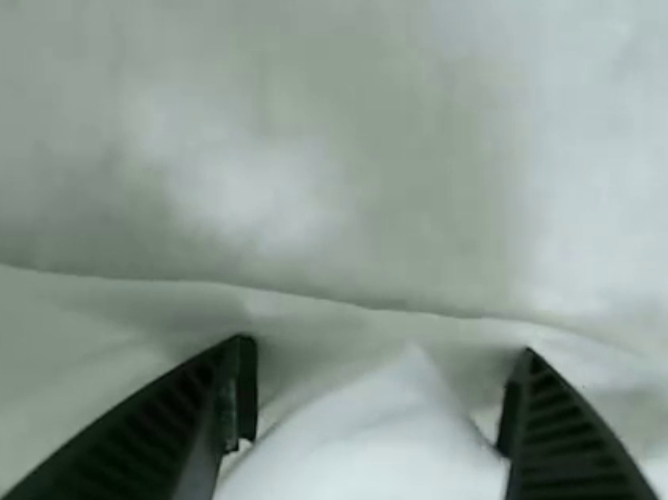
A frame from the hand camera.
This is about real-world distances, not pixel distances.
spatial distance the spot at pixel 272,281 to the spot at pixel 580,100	55 millimeters.
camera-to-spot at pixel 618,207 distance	112 millimeters.
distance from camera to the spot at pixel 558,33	97 millimeters.
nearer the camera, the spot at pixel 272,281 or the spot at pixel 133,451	The spot at pixel 133,451.
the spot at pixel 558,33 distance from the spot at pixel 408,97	21 millimeters.
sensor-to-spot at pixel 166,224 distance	115 millimeters.
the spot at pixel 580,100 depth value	102 millimeters.
